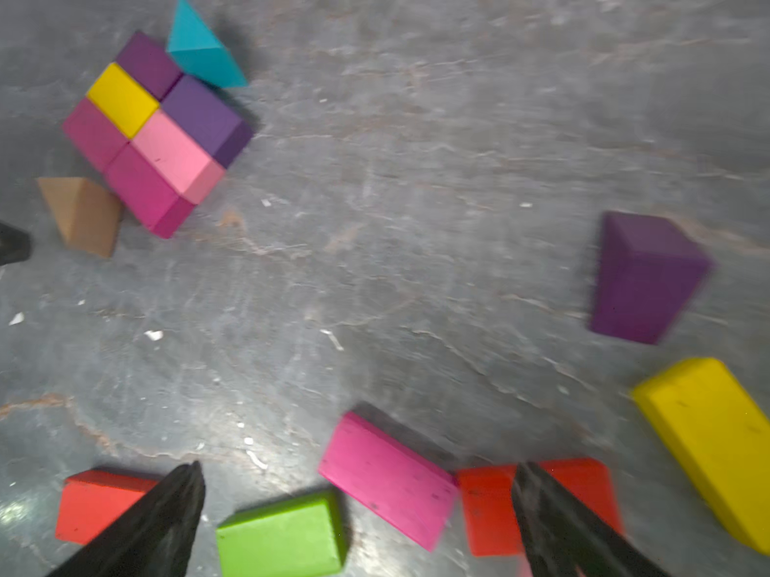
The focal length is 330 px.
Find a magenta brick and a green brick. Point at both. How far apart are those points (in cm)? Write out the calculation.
Magenta brick: at (160, 209), depth ~ 20.5 cm
Green brick: at (281, 543), depth ~ 15.5 cm
Offset in the image plane ~ 18.1 cm
Depth offset = 20.5 - 15.5 = 5.0 cm
Total distance = sqrt(offset in the image plane**2 + depth offset**2) = sqrt(18.1**2 + 5.0**2) = 18.8 cm
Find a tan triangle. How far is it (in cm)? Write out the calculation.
Position in the image: (59, 188)
Opposite edges: (60, 177), (60, 233)
Size in pixels = 233 - 177 = 56 px
True size ~ 3.5 cm
Depth = focal length * true size / size in pixels = 330 * 3.5 / 56 = 20.6 cm
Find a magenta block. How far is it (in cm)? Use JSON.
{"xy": [369, 465], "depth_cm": 15.3}
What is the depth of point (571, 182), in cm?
17.1
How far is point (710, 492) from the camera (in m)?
0.130
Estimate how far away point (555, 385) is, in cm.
15.6
